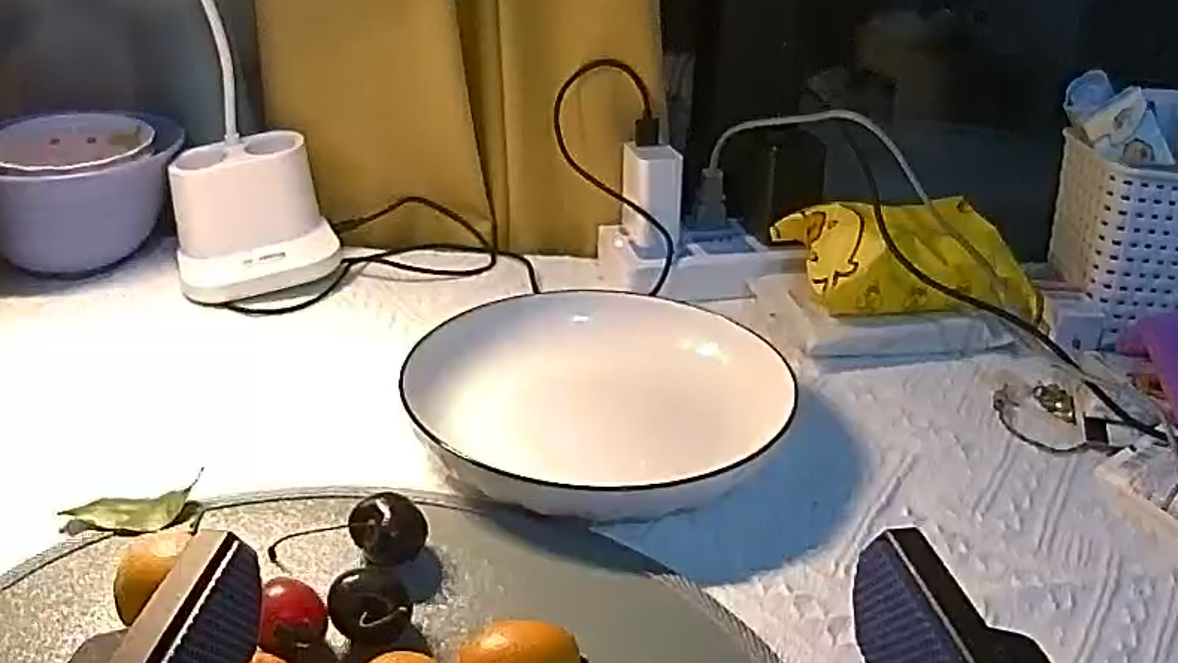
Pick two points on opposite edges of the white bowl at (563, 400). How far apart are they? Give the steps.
True span ≈ 17.3 cm
Edges: (403, 405), (796, 405)
Apparent span = 796 - 403 = 393 px
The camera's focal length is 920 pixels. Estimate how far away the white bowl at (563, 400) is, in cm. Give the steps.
Distance from the camera = focal length · true span / apparent span = 920 · 17.3 / 393 = 40.5 cm
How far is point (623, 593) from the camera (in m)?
0.318
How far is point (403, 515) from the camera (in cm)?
32.1
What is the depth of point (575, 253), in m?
0.619
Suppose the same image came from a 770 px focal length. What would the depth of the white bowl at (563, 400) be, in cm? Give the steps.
Distance from the camera = focal length · true span / apparent span = 770 · 17.3 / 393 = 33.9 cm
